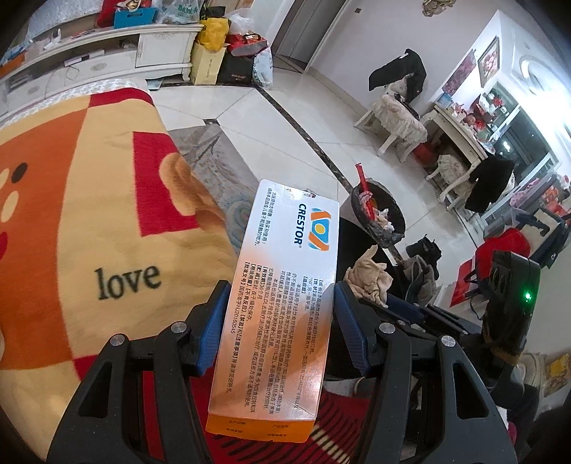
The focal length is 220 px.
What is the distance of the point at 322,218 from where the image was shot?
0.13m

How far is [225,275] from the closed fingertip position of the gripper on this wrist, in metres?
0.06

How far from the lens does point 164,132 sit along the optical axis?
0.23m

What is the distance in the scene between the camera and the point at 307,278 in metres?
0.11

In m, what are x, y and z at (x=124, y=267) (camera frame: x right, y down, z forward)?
(-0.119, 0.026, 0.132)

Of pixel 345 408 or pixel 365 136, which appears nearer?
pixel 345 408

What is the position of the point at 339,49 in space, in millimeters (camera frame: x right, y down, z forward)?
(756, -2440, 2077)

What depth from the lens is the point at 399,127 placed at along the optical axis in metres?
1.47

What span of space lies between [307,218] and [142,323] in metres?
0.13

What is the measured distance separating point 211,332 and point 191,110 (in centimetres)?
134.3

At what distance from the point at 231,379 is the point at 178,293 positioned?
8.4cm

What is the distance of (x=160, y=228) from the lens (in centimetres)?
16.3

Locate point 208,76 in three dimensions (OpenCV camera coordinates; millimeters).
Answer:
(-548, -1162, 1260)

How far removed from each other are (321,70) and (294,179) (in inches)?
98.43

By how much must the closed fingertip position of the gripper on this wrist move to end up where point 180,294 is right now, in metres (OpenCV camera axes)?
(-0.074, 0.010, 0.014)

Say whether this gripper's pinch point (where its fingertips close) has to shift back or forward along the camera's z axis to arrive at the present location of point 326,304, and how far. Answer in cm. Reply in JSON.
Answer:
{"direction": "back", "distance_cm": 2.2}

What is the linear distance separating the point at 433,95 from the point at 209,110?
212.2 centimetres

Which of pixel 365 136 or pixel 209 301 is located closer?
pixel 209 301

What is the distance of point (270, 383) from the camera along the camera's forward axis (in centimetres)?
8.5

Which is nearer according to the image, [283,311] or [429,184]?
[283,311]

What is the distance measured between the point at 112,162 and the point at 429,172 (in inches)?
116.76

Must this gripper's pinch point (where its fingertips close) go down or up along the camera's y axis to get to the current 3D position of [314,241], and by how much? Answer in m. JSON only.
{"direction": "up", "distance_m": 0.030}

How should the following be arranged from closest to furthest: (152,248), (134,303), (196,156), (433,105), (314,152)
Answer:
(134,303) < (152,248) < (196,156) < (314,152) < (433,105)

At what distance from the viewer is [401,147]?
1953 millimetres

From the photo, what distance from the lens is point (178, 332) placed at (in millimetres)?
72

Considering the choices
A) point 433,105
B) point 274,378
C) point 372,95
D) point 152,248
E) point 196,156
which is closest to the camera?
point 274,378

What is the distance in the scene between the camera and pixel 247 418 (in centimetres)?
7.4
